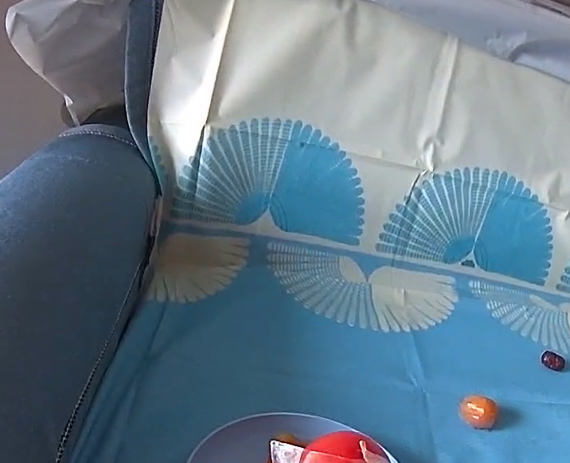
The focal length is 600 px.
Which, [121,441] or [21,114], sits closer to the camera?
[121,441]

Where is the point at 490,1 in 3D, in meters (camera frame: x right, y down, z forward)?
(0.272, -0.332, 0.748)

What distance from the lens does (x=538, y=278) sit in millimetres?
855

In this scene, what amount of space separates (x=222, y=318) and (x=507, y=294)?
0.427 meters

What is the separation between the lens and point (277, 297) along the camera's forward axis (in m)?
0.760

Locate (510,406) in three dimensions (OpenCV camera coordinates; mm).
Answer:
(256, 194, 616)

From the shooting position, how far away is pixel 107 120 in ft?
2.773

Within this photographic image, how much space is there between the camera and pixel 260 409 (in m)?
0.569

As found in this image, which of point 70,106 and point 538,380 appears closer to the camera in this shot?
point 538,380

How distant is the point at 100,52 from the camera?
79.0cm

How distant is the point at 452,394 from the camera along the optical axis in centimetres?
62.6

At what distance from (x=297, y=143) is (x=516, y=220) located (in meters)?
0.339

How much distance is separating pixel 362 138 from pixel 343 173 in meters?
0.054

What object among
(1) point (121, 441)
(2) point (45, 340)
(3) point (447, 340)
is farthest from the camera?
(3) point (447, 340)

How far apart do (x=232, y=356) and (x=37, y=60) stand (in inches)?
19.34

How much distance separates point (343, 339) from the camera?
2.290 ft

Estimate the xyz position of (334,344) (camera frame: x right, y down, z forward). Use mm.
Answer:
(58, 133, 686)

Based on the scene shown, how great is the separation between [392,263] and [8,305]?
1.836 feet

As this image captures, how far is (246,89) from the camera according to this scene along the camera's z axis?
30.75 inches

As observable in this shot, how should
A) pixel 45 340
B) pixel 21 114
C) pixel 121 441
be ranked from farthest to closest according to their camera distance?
pixel 21 114 > pixel 121 441 > pixel 45 340

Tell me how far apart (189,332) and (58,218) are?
0.672 feet

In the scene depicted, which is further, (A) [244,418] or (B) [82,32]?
(B) [82,32]

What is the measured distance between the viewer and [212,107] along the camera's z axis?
30.79 inches
